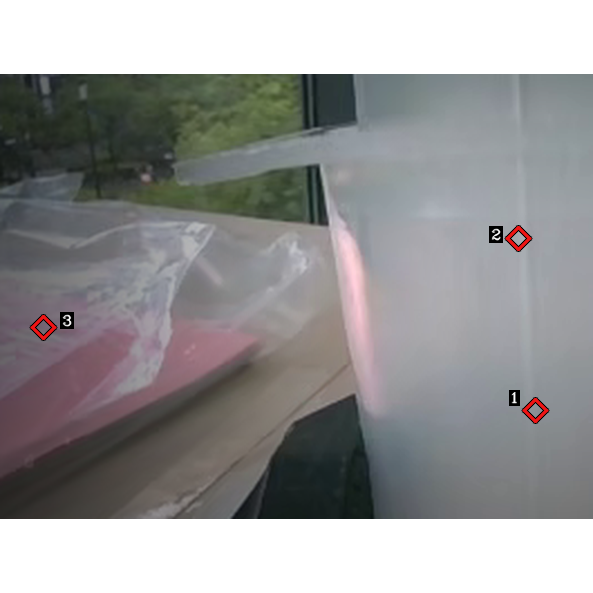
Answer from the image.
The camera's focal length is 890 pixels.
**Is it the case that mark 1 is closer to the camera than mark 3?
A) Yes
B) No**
A) Yes

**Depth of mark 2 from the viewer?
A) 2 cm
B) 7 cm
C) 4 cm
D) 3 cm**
B) 7 cm

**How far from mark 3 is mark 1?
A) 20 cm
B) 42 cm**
B) 42 cm

